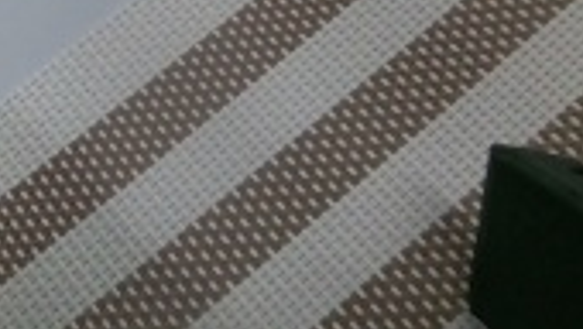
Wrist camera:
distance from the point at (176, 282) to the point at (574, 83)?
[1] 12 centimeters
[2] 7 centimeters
2
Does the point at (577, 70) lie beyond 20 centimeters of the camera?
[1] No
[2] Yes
1
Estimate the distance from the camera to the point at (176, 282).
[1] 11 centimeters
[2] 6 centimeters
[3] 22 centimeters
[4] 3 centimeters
1
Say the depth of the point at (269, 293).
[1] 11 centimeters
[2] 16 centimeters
1
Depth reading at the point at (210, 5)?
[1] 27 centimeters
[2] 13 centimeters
2
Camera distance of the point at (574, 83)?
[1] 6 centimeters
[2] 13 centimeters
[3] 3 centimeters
2
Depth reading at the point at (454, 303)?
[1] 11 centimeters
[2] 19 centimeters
1
